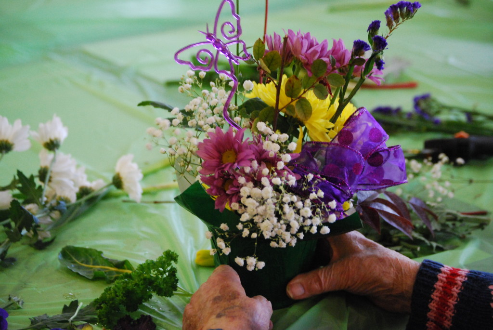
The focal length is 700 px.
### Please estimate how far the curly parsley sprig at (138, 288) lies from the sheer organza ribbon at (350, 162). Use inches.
Around 8.5 in.

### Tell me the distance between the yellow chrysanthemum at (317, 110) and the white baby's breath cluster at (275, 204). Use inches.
Around 3.3 in.

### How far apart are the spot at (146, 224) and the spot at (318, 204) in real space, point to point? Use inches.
Around 12.4 in.

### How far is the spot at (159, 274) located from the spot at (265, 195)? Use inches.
Around 6.6 in.

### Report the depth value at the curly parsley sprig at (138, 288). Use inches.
Around 24.2 in.

